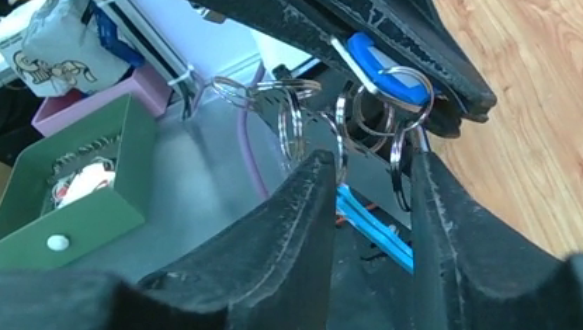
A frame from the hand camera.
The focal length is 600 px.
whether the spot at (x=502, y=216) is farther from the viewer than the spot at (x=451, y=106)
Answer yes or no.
Yes
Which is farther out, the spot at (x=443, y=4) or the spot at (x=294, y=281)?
spot at (x=443, y=4)
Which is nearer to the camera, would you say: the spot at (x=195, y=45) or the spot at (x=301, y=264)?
spot at (x=301, y=264)
